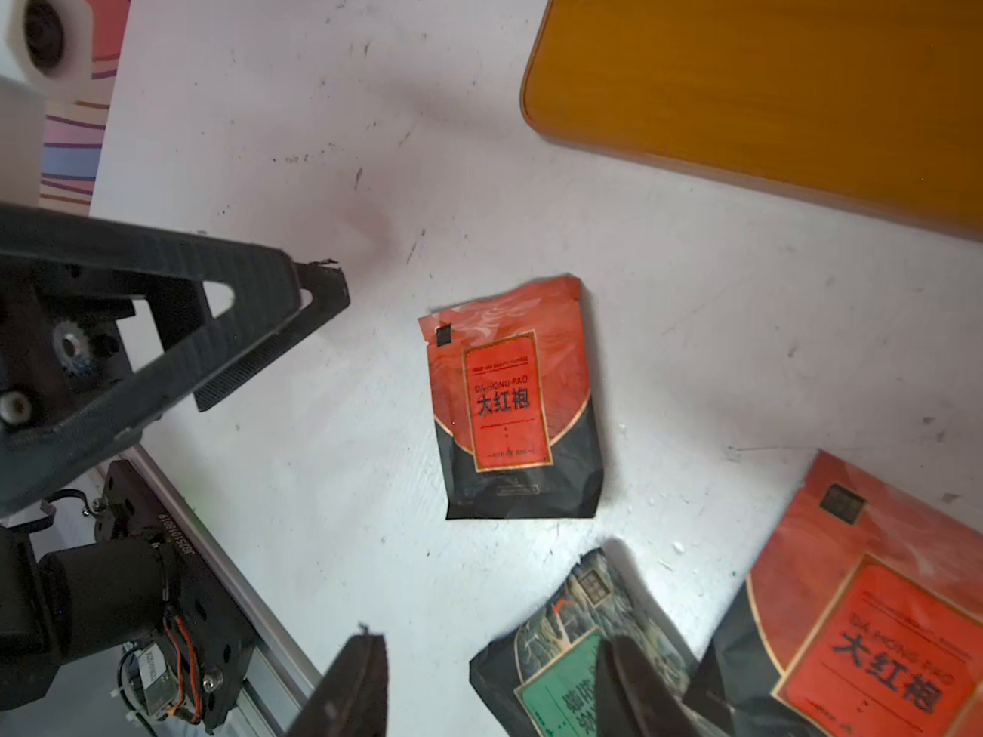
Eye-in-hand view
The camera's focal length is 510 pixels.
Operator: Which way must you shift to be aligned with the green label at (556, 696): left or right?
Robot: right
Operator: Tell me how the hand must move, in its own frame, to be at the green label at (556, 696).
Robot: 0.021 m right, 0.102 m down, 0.061 m forward.
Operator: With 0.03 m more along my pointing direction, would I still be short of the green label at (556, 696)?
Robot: Yes.
